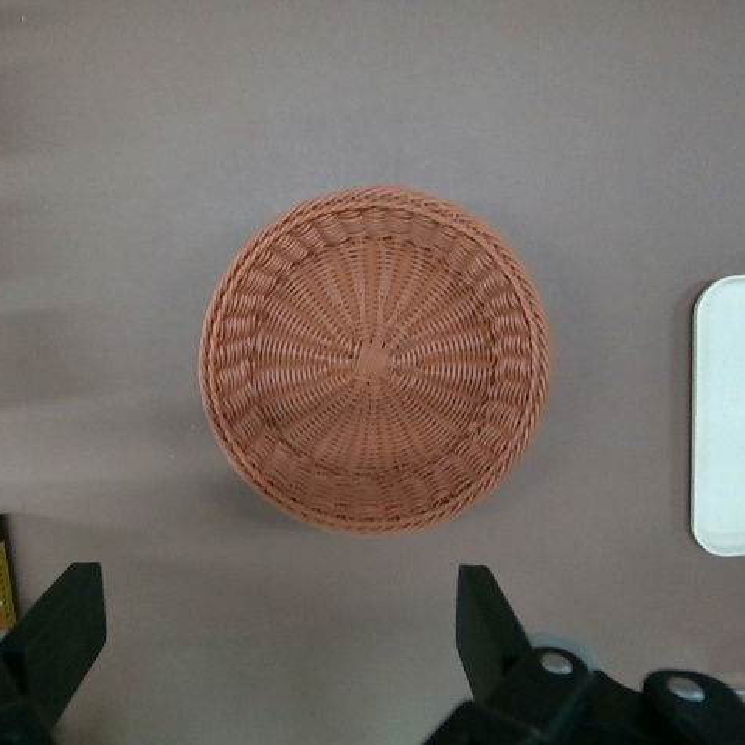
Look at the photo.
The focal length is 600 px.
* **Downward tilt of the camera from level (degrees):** 81°
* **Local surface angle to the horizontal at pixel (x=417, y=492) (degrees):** 50°
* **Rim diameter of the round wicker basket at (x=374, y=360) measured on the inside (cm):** 27.3 centimetres
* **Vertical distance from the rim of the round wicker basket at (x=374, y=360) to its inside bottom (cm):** 4.8 centimetres
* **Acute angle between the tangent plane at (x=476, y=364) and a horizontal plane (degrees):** 8°
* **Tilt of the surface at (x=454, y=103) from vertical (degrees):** 90°
